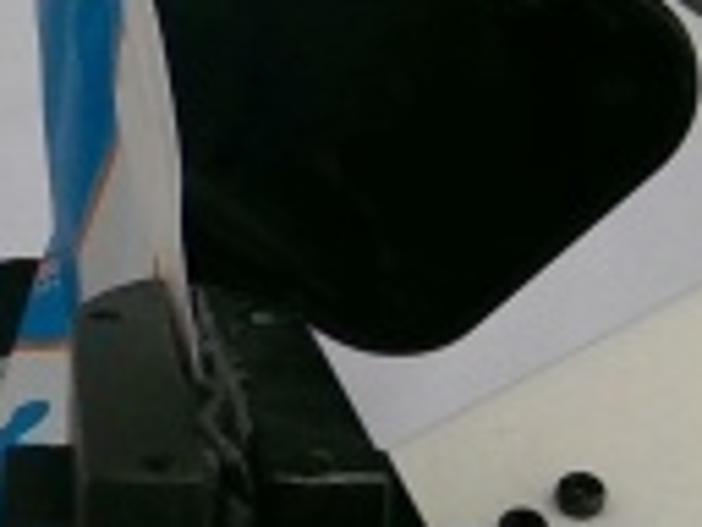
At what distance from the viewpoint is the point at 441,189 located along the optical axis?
188mm

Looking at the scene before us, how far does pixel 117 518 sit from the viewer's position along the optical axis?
8.0 cm

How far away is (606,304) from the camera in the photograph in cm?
38.3

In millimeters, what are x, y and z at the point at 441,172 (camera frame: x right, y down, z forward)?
(12, -13, 187)

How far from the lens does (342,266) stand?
0.660 ft

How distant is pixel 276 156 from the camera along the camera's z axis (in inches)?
7.56

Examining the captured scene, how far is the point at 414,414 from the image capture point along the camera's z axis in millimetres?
328

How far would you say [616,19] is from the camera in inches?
6.70

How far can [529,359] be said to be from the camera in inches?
14.08

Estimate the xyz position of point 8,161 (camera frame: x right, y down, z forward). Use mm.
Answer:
(-88, -27, 299)

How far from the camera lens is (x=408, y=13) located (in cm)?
17.5
